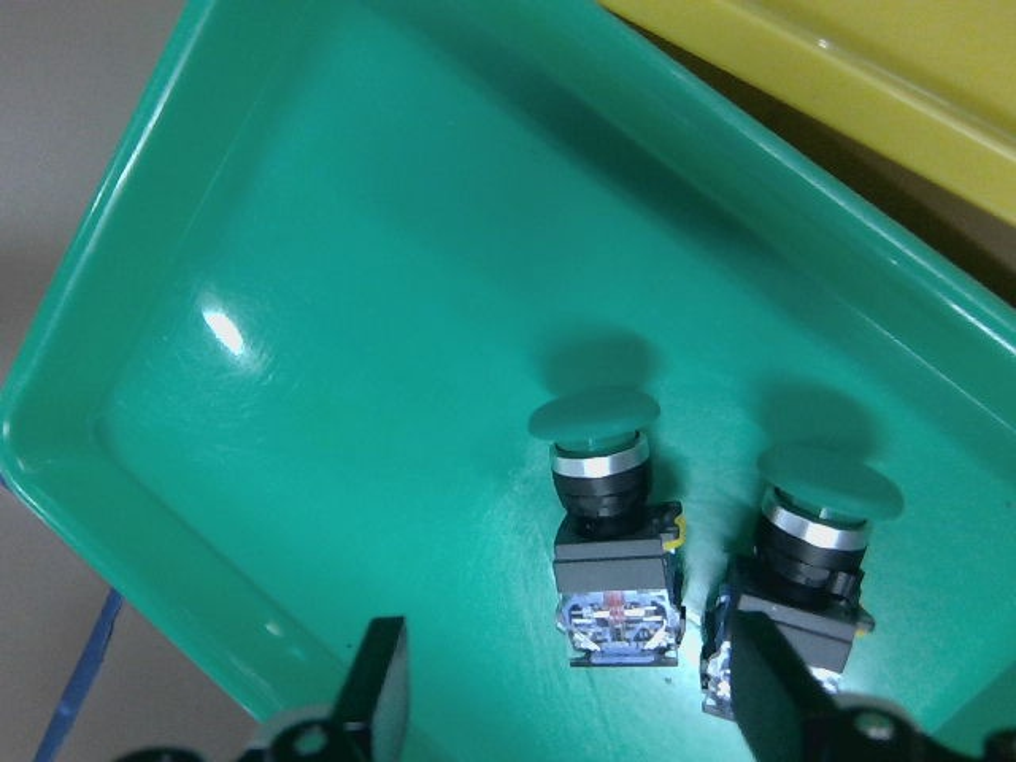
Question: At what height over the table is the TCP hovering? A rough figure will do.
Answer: About 9 cm

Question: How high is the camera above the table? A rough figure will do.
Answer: About 23 cm

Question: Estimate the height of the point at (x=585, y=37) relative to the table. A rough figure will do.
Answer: About 3 cm

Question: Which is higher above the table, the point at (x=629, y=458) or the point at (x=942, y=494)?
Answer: The point at (x=629, y=458)

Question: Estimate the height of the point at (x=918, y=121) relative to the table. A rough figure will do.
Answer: About 3 cm

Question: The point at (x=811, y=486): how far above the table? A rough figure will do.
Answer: About 3 cm

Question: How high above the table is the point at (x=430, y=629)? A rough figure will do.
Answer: About 0 cm

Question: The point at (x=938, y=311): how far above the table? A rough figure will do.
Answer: About 3 cm

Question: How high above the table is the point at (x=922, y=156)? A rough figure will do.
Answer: About 3 cm

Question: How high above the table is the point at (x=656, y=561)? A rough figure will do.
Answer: About 3 cm

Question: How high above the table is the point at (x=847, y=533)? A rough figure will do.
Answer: About 3 cm

